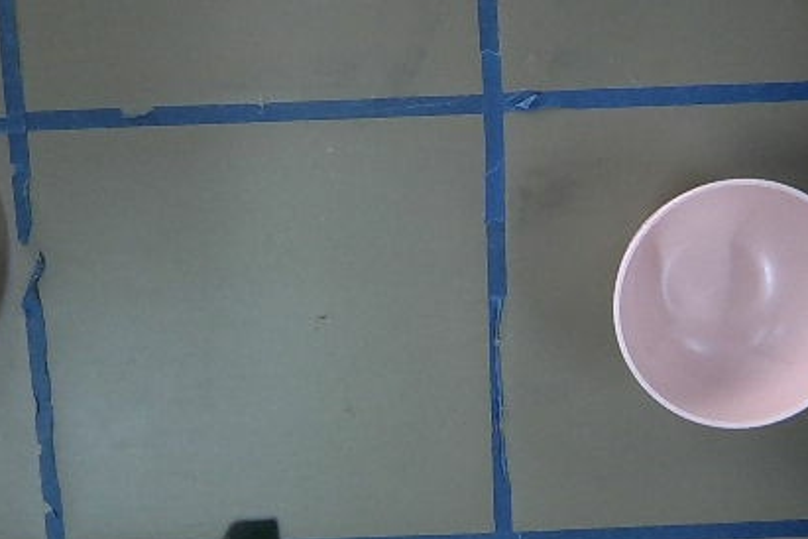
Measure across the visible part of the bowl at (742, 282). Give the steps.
True span ≈ 11.8 cm
Edges: (740, 179), (740, 427)
Span in the image = 427 - 179 = 248 px
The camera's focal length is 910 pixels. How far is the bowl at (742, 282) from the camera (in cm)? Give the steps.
Distance = focal length · true span / span in the image = 910 · 11.8 / 248 = 43.3 cm
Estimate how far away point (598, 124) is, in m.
0.464
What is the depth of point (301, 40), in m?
0.456
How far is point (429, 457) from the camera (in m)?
0.488
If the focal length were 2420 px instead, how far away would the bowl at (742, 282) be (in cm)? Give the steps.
Distance = focal length · true span / span in the image = 2420 · 11.8 / 248 = 115.1 cm
